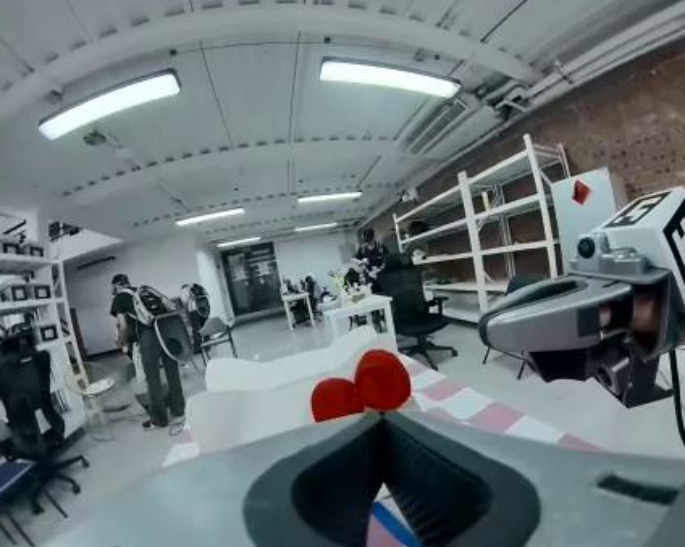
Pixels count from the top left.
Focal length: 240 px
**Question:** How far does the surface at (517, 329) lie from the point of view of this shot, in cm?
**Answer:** It's roughly 12.9 cm from the lens.

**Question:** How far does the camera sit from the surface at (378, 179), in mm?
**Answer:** Roughly 4995 mm from the viewpoint.

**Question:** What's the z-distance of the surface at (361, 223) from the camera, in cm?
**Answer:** It's roughly 570.2 cm from the lens.

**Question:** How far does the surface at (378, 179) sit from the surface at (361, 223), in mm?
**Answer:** Roughly 1121 mm.

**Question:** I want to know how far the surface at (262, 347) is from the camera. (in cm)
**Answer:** The depth is 418.3 cm.

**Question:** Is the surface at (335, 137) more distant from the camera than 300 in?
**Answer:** No.

